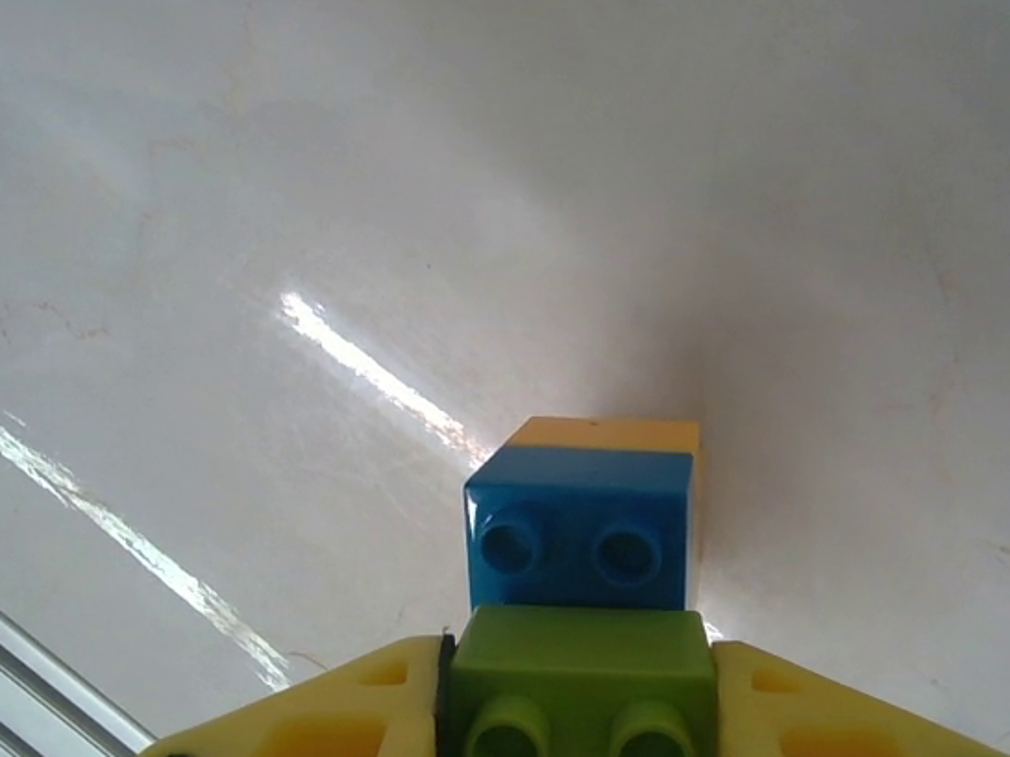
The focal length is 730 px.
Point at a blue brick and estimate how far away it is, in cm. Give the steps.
Position in the image: (570, 528)
Edges: (466, 526), (688, 528)
Span in the image = √((688 - 466)² + (528 - 526)²) = 222 px
True span ≈ 3.0 cm
Depth = focal length · true span / span in the image = 730 · 3.0 / 222 = 9.9 cm
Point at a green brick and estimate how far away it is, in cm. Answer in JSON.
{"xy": [579, 724], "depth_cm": 8.1}
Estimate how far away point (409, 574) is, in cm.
19.7
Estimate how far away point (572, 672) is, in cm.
8.1
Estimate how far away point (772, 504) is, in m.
0.171
